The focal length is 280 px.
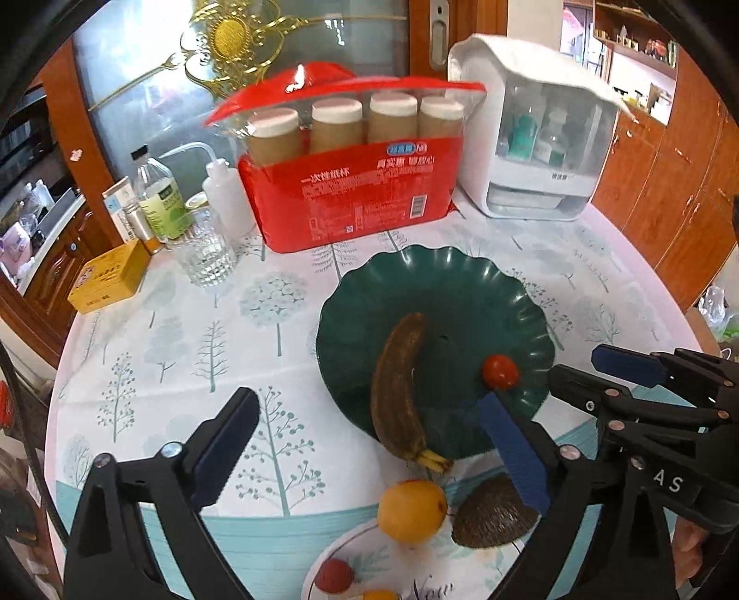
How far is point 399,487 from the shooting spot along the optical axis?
176 millimetres

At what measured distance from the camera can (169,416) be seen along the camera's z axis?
241 millimetres

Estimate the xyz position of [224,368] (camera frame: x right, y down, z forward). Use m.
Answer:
(-0.156, 0.061, 0.278)

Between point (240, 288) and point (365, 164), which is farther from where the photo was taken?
point (240, 288)

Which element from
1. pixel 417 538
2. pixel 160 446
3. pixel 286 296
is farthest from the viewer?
pixel 286 296

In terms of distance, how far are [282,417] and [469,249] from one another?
315 mm

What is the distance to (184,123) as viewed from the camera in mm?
350

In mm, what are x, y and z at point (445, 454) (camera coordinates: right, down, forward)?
(62, 114, 203)

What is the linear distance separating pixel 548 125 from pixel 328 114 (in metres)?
0.323

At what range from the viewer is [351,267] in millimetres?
359

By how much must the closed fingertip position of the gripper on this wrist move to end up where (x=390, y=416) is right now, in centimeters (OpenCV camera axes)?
(1.8, 4.2, 7.2)

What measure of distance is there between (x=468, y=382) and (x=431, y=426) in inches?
2.28

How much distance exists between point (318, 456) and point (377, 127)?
34.2 centimetres

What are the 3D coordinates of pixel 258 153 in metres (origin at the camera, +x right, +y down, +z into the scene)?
(-0.112, -0.164, 0.244)

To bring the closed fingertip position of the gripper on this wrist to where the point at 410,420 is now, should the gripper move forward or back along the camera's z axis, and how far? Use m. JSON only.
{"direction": "forward", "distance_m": 0.068}

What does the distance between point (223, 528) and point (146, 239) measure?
18.76 inches

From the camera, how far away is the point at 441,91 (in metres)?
0.255

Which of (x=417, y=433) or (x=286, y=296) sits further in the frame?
(x=286, y=296)

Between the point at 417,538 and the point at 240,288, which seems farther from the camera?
the point at 240,288

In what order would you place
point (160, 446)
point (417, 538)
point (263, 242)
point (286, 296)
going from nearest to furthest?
1. point (417, 538)
2. point (160, 446)
3. point (286, 296)
4. point (263, 242)

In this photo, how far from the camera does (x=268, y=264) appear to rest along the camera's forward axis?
14.60 inches

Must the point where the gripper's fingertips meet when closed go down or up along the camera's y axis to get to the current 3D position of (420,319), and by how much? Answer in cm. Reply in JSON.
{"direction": "up", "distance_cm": 2.9}

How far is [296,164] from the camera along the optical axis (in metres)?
0.262

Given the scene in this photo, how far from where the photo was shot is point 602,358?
13.8 cm

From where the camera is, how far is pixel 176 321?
31.7cm

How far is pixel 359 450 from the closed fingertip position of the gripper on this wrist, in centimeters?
13.0

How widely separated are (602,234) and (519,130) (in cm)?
27.8
